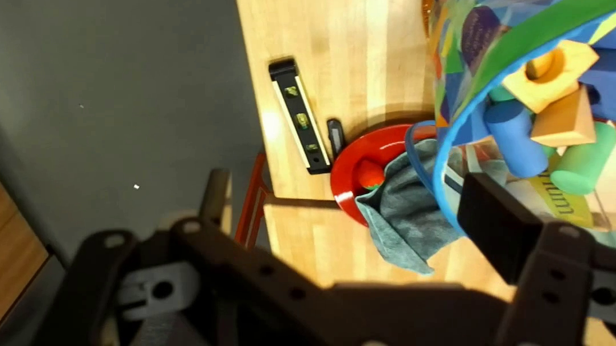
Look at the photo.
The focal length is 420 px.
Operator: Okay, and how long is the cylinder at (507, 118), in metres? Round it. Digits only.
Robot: 0.08
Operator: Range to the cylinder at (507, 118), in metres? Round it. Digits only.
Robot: 0.42
